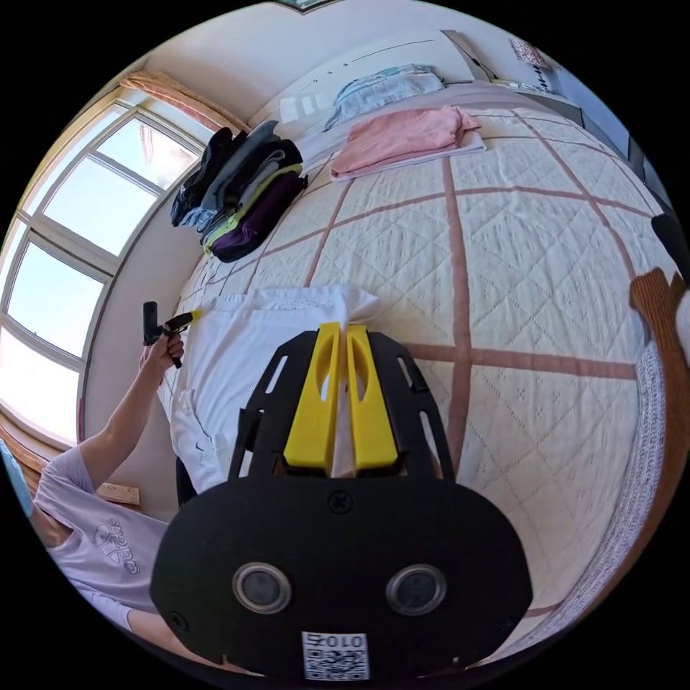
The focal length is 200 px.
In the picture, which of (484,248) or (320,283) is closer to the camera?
(484,248)

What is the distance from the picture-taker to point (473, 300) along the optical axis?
4.61 inches

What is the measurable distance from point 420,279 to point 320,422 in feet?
0.428

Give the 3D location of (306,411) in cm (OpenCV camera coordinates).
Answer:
(-1.4, 2.2, 7.3)

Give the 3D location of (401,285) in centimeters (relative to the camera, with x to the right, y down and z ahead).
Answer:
(4.5, -5.3, 15.2)

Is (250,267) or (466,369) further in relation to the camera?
(250,267)

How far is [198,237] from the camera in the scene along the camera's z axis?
0.962 meters

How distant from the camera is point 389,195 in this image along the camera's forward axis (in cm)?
20.1

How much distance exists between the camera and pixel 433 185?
0.168 m

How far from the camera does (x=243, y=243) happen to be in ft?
1.376

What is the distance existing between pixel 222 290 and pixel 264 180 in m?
0.281

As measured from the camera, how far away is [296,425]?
68mm

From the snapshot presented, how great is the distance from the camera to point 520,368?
0.090 m

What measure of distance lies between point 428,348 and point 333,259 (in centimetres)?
15.0

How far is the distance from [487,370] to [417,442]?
73 mm

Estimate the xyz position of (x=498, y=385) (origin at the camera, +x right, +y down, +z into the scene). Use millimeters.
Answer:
(88, 19, 94)

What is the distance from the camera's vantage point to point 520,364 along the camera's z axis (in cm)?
9.0

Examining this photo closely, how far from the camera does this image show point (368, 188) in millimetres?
232

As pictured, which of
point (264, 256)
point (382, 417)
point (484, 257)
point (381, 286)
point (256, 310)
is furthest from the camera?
point (264, 256)

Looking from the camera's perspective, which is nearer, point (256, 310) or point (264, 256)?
point (256, 310)

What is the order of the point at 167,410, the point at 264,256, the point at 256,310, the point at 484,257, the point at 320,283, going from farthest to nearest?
the point at 167,410
the point at 264,256
the point at 256,310
the point at 320,283
the point at 484,257

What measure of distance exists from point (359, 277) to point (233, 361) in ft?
0.711

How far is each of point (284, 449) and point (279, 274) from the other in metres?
0.265
